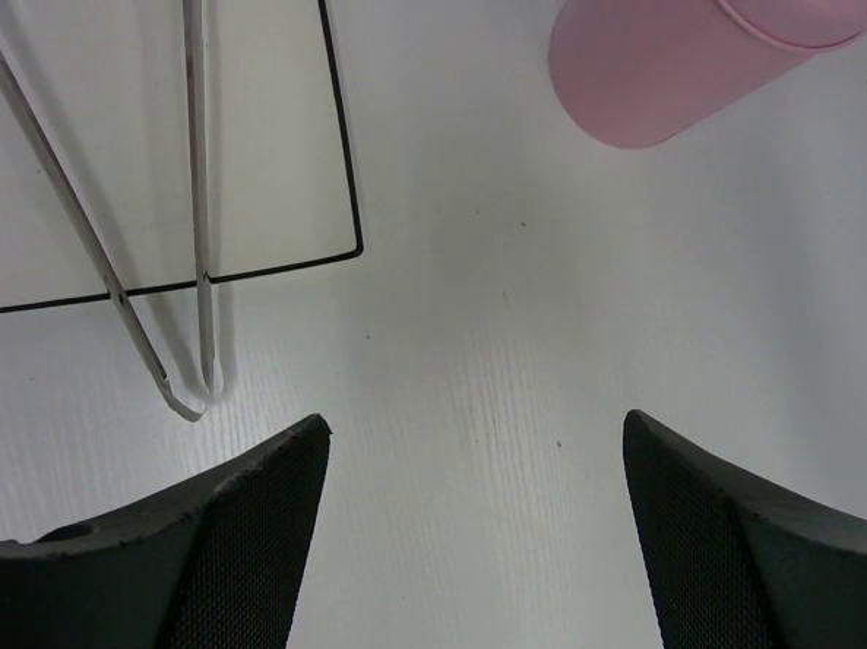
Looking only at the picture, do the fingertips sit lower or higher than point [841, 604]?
Higher
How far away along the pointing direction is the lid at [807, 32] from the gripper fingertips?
142 millimetres
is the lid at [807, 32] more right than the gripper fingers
Yes
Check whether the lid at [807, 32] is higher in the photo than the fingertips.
Yes
